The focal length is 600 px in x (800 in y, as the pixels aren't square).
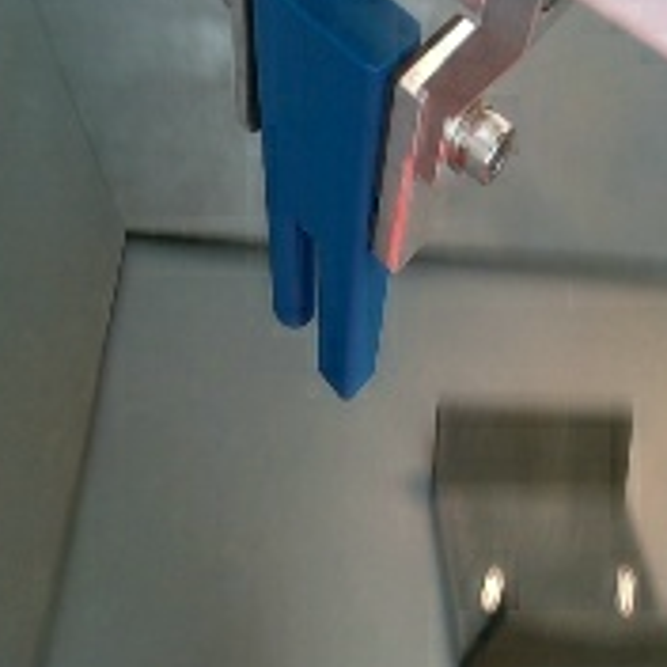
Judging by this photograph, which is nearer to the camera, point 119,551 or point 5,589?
point 5,589

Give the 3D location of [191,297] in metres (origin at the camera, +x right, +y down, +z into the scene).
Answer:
(-0.099, -0.019, 0.409)

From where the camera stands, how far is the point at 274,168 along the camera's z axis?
0.145m

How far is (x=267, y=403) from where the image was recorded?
377 millimetres

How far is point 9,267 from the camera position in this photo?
32.1 cm

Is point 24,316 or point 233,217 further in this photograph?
point 233,217

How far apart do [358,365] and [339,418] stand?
0.214 meters

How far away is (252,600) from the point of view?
1.041ft

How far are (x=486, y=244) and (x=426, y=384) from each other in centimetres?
10.8

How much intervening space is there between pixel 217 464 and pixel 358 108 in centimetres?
26.7

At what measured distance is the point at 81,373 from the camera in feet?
1.139

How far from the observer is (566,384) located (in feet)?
1.376

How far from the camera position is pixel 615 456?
36.9 cm

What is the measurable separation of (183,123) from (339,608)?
0.266 metres

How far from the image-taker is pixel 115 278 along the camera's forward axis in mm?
395

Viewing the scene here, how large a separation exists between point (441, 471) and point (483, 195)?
177 millimetres

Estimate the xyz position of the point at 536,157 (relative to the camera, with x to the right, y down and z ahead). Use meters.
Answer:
(0.154, -0.101, 0.456)

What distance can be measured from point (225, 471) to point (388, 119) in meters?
0.266

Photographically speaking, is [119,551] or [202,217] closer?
[119,551]

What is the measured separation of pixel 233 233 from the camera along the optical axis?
0.429 meters

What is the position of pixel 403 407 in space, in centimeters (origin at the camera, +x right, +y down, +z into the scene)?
(4.5, 3.5, 39.1)

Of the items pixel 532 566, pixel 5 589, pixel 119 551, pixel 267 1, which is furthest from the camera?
pixel 532 566

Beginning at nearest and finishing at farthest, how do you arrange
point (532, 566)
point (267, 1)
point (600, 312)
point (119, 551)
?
point (267, 1), point (119, 551), point (532, 566), point (600, 312)
